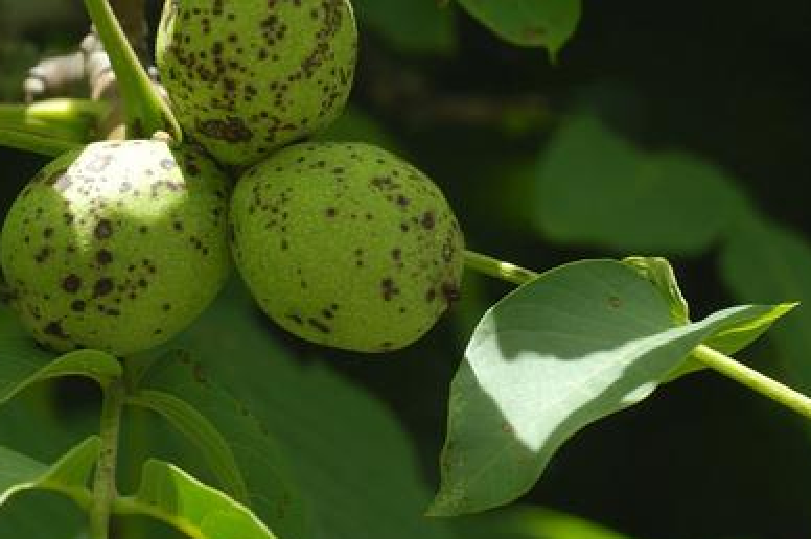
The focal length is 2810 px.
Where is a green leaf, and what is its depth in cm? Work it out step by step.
Position in the image: (559, 372)
Edge pixels: (433, 506), (659, 293)
Span in pixels = √((659 - 433)² + (506 - 293)²) = 311 px
Physical span ≈ 6.1 cm
Depth = focal length · physical span / span in pixels = 2810 · 6.1 / 311 = 55.1 cm
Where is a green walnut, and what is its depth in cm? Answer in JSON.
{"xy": [256, 42], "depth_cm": 60.0}
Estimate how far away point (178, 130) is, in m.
0.630
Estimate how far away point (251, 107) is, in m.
0.605
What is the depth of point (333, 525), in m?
0.780
